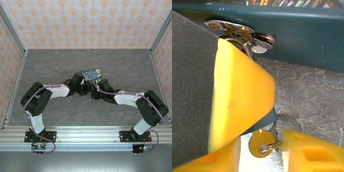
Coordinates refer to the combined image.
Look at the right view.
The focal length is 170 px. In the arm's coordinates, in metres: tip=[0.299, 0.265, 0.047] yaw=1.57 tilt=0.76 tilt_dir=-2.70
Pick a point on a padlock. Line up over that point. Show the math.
Padlock: pixel (266, 120)
Where the gripper would land: (262, 137)
Gap right in the picture ≈ 0.008 m
Gap up in the picture ≈ 0.010 m
Picture right, in the arm's axes = (cos(yaw), sin(yaw)) = (cos(1.57), sin(1.57)) = (0.001, 1.000)
Picture up, in the arm's axes = (-sin(yaw), cos(yaw)) = (-1.000, 0.001)
Move = gap right × picture right + gap up × picture up = 0.008 × (0.001, 1.000) + 0.010 × (-1.000, 0.001) = (-0.010, 0.008) m
New position = tip + move = (0.299, 0.265) + (-0.010, 0.008) = (0.289, 0.273) m
Length of the move = √((-0.010)² + 0.008²) = 0.013 m
Lined up before the move (within 0.02 m)? 0.013 < 0.02, so yes
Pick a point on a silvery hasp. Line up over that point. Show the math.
Silvery hasp: pixel (236, 29)
Where the gripper would land: (262, 137)
Gap right in the picture ≈ 0.003 m
Gap up in the picture ≈ 0.047 m
Picture right, in the arm's axes = (cos(yaw), sin(yaw)) = (cos(1.57), sin(1.57)) = (0.001, 1.000)
Picture up, in the arm's axes = (-sin(yaw), cos(yaw)) = (-1.000, 0.001)
Move = gap right × picture right + gap up × picture up = 0.003 × (0.001, 1.000) + 0.047 × (-1.000, 0.001) = (-0.047, 0.003) m
New position = tip + move = (0.299, 0.265) + (-0.047, 0.003) = (0.252, 0.268) m
Length of the move = √((-0.047)² + 0.003²) = 0.047 m
Lined up before the move (within 0.02 m)? 0.047 ≥ 0.02, so no
